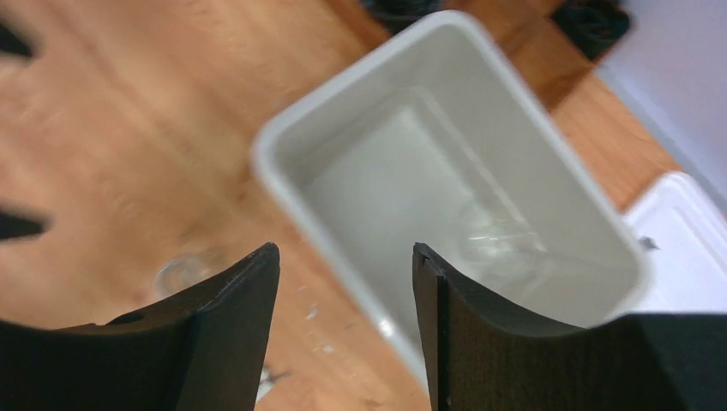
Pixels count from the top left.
Input: Estimate, in the real 3D scene, the distance from the spot at [578, 80] to the spot at [722, 158]. Round it. Don't use digits.
Output: Twenty-four centimetres
Input: How much more distant than the spot at [480, 352] is the spot at [722, 158]? Round it. Don't use digits.
Output: Forty-one centimetres
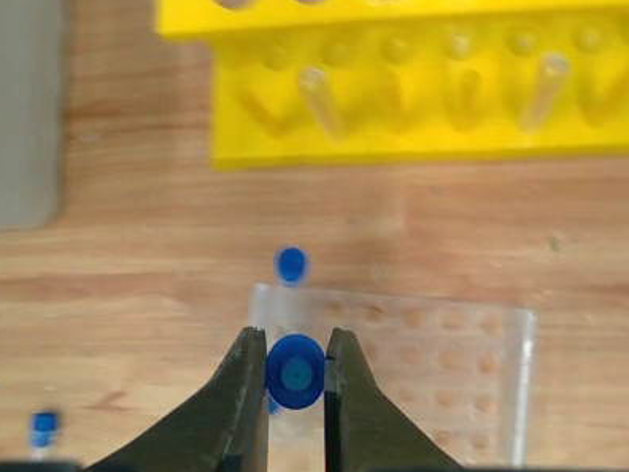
Input: Estimate, in the real 3D scene, the distance from the spot at [248, 352] to the spot at [0, 345]. Round it. Don't use digits.
Output: Thirty-one centimetres
